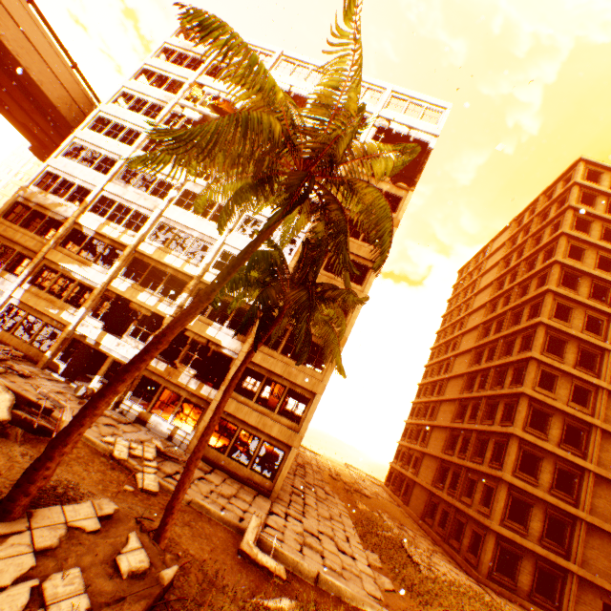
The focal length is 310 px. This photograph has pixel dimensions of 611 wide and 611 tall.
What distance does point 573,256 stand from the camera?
92.9 feet

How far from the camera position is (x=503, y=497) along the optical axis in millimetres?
20281

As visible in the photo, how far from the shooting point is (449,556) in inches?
859

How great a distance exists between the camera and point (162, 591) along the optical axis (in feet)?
18.2

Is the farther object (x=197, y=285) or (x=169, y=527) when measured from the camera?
(x=197, y=285)

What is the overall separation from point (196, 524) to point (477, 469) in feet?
72.2

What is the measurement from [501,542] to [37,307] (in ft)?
107

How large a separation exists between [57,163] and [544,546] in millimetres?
42306

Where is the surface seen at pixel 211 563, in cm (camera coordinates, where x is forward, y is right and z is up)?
(816, -251, -689)

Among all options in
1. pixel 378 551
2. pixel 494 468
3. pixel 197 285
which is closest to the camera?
pixel 378 551

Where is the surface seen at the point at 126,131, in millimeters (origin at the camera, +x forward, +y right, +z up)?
(23641, -13852, 13483)

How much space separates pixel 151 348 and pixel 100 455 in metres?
7.27

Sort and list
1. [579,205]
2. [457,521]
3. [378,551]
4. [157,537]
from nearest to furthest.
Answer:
1. [157,537]
2. [378,551]
3. [457,521]
4. [579,205]

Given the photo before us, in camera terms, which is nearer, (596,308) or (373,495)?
(596,308)

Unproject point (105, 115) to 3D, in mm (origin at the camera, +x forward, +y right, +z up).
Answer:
(24125, -15794, 14965)

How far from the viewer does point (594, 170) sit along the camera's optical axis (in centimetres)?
2911

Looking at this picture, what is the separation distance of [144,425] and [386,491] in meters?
34.7

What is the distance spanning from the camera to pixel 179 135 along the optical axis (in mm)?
5219

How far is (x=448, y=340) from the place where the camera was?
42.6 metres

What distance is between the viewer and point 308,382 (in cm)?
1722

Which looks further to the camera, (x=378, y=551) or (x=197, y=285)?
(x=197, y=285)

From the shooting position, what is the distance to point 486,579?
61.4 feet

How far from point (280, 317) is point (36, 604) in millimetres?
6947
